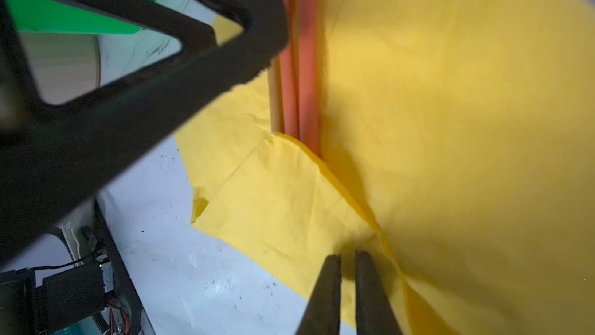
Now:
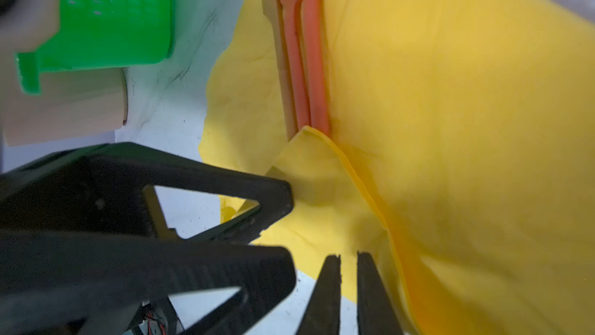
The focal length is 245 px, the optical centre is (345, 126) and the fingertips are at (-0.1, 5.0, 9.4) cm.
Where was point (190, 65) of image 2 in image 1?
[170, 39]
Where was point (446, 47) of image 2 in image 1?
[460, 46]
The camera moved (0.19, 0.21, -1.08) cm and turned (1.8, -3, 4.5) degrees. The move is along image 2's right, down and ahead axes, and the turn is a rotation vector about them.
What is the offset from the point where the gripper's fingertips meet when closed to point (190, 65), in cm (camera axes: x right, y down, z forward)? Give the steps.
Match in image 1: (170, 39)
Lens distortion: small
With the camera's turn undone = (170, 39) rotated by (-1.8, 3, -4.5) degrees = (185, 63)
Disparity in x = 185 - 190 = -5 px, too small to triangulate
Estimated depth ≈ 22.6 cm
Right of the camera ≈ -14.3 cm
Down from the camera ≈ -5.3 cm
Offset = (right, down, depth) - fingertips = (-14.3, -5.3, 22.6) - (-0.1, 5.0, 9.4) = (-14.2, -10.3, 13.2) cm
If I closed now, would that point be between the fingertips? no
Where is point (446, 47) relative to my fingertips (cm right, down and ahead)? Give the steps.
Match in image 1: (460, 46)
Lens distortion: small
With the camera's turn undone = (460, 46) rotated by (-1.8, 3, -4.5) degrees = (468, 43)
Disparity in x = 468 - 446 = 22 px
Pixels from centre = 468 - 345 = 123 px
Depth = (focal length · move right - pixels from centre · move ahead) / disparity = (245 · 0.19 - 123 · (-1.08)) / 22 = (46.55 - (-132.84)) / 22 = 179.39 / 22 = 8.2 cm
Right of the camera = (x - centre x) · depth / focal length = (446 - 345) · 8.2 / 245 = 3.4 cm
Down from the camera = (y - centre y) · depth / focal length = (47 - 126) · 8.2 / 245 = -2.6 cm
Offset = (right, down, depth) - fingertips = (3.4, -2.6, 8.2) - (-0.1, 5.0, 9.4) = (3.5, -7.6, -1.2) cm
If I closed now, would that point be between the fingertips? no
